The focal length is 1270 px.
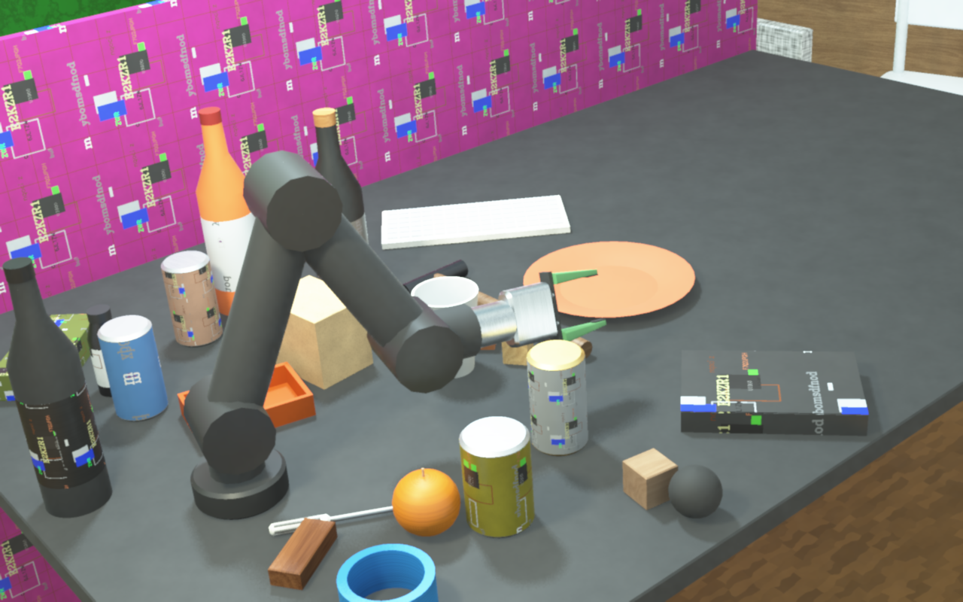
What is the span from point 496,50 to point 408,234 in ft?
1.709

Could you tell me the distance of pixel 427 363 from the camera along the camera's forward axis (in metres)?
1.384

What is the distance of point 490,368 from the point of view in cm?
166.1

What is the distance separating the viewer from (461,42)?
90.94 inches

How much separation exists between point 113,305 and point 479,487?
0.833 m

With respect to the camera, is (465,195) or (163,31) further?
(465,195)

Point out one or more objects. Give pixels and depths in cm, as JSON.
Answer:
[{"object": "bottle", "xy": [53, 403], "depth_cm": 136.3}, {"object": "can", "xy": [497, 476], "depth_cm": 130.0}]

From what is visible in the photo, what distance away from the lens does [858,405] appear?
1.466m

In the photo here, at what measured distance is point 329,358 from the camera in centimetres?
163.2

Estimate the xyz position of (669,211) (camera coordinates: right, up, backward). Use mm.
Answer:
(308, 148, -2077)

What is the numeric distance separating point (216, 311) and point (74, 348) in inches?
15.69

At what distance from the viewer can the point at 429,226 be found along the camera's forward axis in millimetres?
2048

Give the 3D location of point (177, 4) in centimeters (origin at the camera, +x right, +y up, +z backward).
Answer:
(-46.4, 45.4, -193.5)

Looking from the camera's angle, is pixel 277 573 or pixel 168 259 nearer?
pixel 277 573

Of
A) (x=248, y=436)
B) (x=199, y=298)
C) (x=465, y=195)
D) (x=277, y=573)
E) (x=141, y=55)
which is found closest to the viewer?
(x=277, y=573)

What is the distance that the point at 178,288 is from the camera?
1.725 metres

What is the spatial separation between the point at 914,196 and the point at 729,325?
1.781ft

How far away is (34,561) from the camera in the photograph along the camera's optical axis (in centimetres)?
208.0
